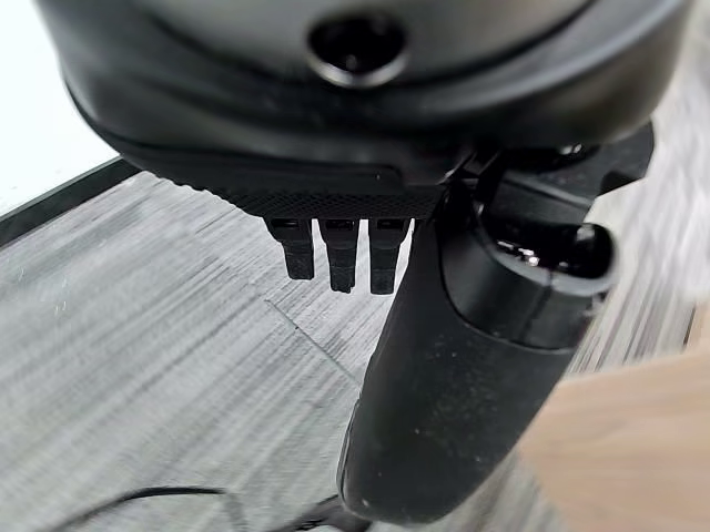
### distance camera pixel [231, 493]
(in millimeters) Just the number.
507

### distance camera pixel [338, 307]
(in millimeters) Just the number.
671

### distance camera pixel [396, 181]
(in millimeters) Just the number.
63

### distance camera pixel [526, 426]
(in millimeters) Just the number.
70

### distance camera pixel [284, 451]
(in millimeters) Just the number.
546

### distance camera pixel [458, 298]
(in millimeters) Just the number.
62

